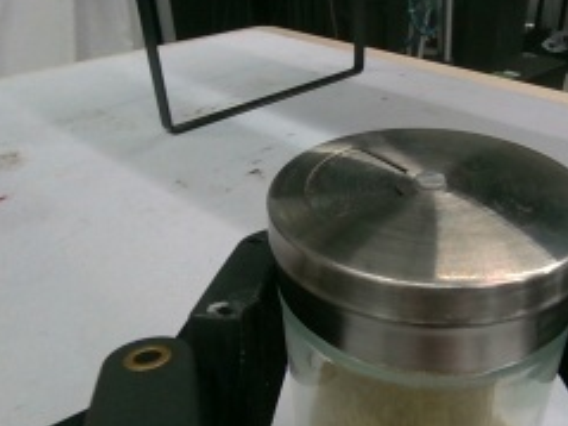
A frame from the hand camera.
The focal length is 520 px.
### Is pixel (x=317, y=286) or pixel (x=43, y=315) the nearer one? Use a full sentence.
Out of pixel (x=317, y=286) and pixel (x=43, y=315), closest to the camera is pixel (x=317, y=286).

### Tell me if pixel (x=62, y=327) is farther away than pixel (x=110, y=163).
no

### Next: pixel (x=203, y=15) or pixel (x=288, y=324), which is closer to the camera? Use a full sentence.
Of pixel (x=203, y=15) and pixel (x=288, y=324), the lower depth value goes to pixel (x=288, y=324).

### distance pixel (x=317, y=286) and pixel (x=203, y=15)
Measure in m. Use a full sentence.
Taking depth into account, pixel (x=317, y=286) and pixel (x=203, y=15) are 2.075 m apart.

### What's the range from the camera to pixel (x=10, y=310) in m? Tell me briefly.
Judging by eye, pixel (x=10, y=310) is 0.220 m from the camera.

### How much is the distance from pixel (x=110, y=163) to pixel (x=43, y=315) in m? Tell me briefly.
Pixel (x=110, y=163) and pixel (x=43, y=315) are 0.138 m apart.

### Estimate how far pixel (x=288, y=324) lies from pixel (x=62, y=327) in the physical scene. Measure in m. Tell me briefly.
Pixel (x=62, y=327) and pixel (x=288, y=324) are 0.155 m apart.

